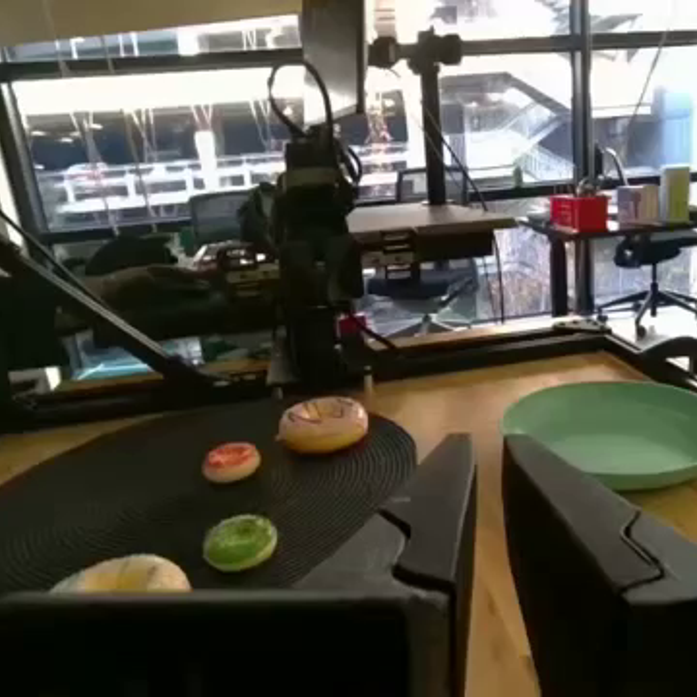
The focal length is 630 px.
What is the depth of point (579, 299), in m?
3.621
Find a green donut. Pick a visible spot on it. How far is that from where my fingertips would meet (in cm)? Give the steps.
Where the fingertips would meet: pixel (498, 459), depth ~ 10.9 cm
Green donut: pixel (239, 545), depth ~ 41.8 cm
Ahead = object depth - fingertip depth = 41.8 - 10.9 = 30.9 cm
Right of the fingertips ~ -14.2 cm
Down from the fingertips ~ 11.0 cm
Distance = sqrt(ahead**2 + right**2 + down**2) = sqrt(30.9**2 + (-14.2)**2 + 11.0**2) = 35.7 cm
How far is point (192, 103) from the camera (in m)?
3.147
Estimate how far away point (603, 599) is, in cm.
6.1
